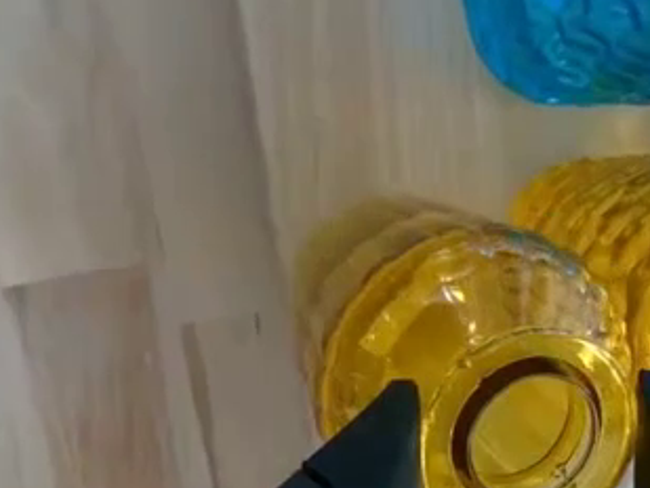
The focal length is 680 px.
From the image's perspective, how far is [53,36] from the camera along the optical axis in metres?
0.206

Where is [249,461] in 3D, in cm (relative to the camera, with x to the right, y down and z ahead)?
(-2.5, 7.5, 24.0)

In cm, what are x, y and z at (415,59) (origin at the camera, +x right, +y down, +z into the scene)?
(2.5, -4.9, 18.6)

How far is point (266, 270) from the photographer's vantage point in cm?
23.0

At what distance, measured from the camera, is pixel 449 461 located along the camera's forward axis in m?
0.100

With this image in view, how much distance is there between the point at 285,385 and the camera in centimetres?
23.8

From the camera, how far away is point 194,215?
0.223 meters

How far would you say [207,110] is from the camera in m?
0.218

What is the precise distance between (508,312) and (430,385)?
0.67 inches

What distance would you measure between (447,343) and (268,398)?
0.142m

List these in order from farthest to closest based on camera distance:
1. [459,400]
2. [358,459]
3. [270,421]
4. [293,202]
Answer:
[270,421], [293,202], [459,400], [358,459]

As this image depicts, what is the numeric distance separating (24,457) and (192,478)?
5.0 cm

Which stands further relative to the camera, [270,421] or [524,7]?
[270,421]

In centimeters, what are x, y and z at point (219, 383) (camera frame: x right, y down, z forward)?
(-3.4, 4.7, 23.3)

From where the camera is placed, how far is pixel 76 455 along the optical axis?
0.226 meters

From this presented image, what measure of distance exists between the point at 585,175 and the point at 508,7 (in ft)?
0.155

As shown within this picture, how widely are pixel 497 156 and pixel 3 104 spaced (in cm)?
13.6

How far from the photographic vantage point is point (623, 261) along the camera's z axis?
141 millimetres

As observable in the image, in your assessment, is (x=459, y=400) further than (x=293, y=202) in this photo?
No

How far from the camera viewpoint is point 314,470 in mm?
74

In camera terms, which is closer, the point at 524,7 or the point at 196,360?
the point at 524,7

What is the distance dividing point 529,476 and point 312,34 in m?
0.122

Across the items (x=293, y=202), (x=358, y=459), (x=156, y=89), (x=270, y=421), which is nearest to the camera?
(x=358, y=459)
